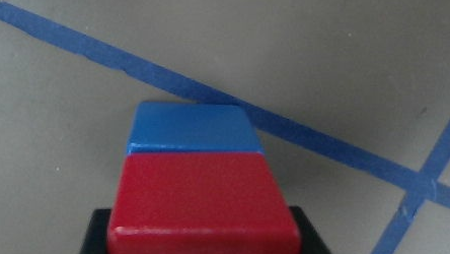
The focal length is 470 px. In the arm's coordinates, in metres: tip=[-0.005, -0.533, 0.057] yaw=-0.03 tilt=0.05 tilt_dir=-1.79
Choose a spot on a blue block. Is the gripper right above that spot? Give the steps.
Blue block: at (164, 128)
Where the gripper would land: (196, 234)
Error right in the picture ≈ -0.010 m
Error up in the picture ≈ 0.030 m
Picture right, in the arm's axes = (cos(yaw), sin(yaw)) = (cos(-0.03), sin(-0.03)) = (1.000, -0.030)
Picture up, in the arm's axes = (-sin(yaw), cos(yaw)) = (0.030, 1.000)
Move = error right × picture right + error up × picture up = -0.010 × (1.000, -0.030) + 0.030 × (0.030, 1.000) = (-0.009, 0.030) m
Goal = tip + move = (-0.005, -0.533) + (-0.009, 0.030) = (-0.014, -0.503) m
Length of the move = √((-0.009)² + 0.030²) = 0.031 m
Lined up (within 0.02 m)? 0.031 ≥ 0.02, so no
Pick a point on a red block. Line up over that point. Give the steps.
Red block: at (203, 233)
Where the gripper would land: (196, 234)
Error right in the picture ≈ 0.000 m
Error up in the picture ≈ 0.019 m
Picture right, in the arm's axes = (cos(yaw), sin(yaw)) = (cos(-0.03), sin(-0.03)) = (1.000, -0.030)
Picture up, in the arm's axes = (-sin(yaw), cos(yaw)) = (0.030, 1.000)
Move = error right × picture right + error up × picture up = 0.000 × (1.000, -0.030) + 0.019 × (0.030, 1.000) = (0.001, 0.019) m
Goal = tip + move = (-0.005, -0.533) + (0.001, 0.019) = (-0.004, -0.514) m
Length of the move = √(0.001² + 0.019²) = 0.019 m
Lined up before moving (within 0.02 m)? 0.019 < 0.02, so yes
